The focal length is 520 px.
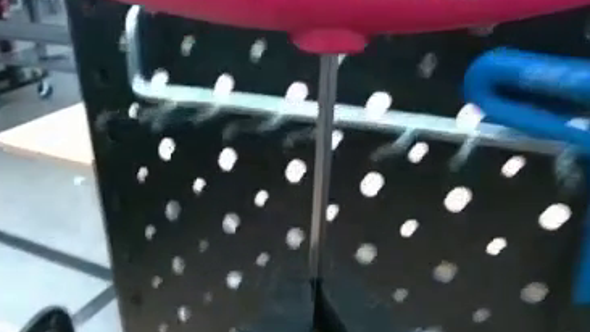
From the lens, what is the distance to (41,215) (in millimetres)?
2310

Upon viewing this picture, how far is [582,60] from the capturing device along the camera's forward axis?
0.12 m

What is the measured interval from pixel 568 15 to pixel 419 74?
1.41 inches

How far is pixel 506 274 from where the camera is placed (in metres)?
0.15

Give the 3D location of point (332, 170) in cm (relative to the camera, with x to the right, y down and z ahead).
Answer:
(1.1, 0.1, 16.3)

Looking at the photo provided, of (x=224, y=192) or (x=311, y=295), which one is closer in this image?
(x=311, y=295)

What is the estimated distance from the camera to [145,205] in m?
0.20

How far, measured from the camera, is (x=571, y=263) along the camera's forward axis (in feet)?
0.47

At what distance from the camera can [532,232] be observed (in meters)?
0.15

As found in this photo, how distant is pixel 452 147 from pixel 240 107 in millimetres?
64

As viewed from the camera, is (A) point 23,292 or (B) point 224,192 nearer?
(B) point 224,192

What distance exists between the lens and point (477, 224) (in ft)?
0.50

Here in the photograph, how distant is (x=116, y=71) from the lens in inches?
7.13

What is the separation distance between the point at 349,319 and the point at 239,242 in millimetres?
115

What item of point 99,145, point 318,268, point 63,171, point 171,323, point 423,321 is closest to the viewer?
point 318,268

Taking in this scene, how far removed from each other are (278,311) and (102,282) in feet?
6.43

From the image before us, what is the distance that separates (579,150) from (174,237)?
14.0 centimetres

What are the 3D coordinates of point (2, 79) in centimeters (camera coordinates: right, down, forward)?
(-208.3, -61.3, 359.2)

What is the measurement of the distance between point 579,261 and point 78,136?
3.896 ft

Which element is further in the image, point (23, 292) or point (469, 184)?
point (23, 292)

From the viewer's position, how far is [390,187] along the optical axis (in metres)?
0.16

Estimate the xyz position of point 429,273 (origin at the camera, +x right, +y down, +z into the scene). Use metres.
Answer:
(0.042, 0.034, 0.164)

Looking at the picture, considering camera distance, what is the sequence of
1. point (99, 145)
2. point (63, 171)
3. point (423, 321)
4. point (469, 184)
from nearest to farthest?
point (469, 184), point (423, 321), point (99, 145), point (63, 171)
